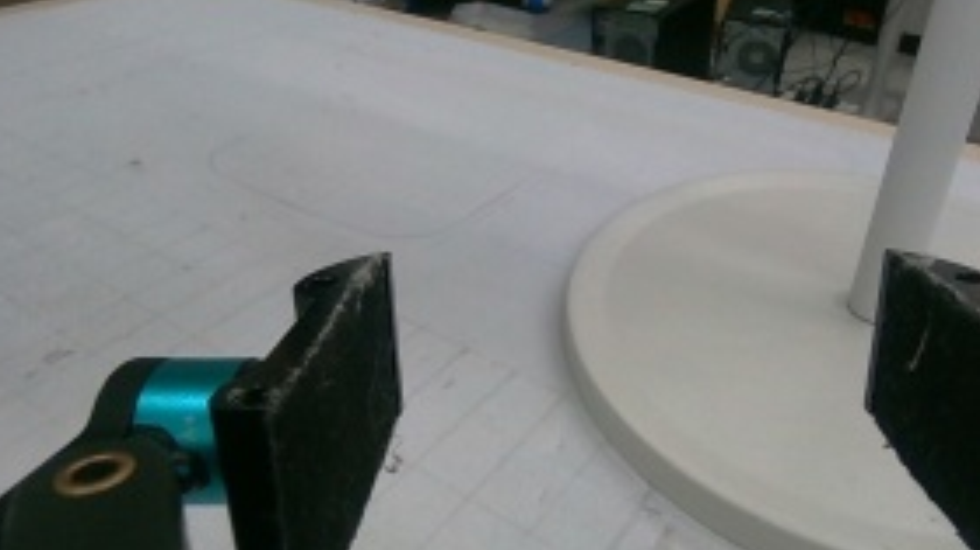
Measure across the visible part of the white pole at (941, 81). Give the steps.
True size ≈ 1.7 cm
Edges: (915, 73), (978, 94)
Size in the image = √((978 - 915)² + (94 - 73)²) = 66 px
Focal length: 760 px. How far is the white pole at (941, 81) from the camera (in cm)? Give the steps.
Distance from the camera = focal length · true size / size in the image = 760 · 1.7 / 66 = 19.6 cm
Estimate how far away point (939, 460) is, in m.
0.092
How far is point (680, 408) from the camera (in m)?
0.214
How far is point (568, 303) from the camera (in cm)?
25.4
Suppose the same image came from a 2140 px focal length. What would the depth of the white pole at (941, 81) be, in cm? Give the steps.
Distance from the camera = focal length · true size / size in the image = 2140 · 1.7 / 66 = 55.1 cm
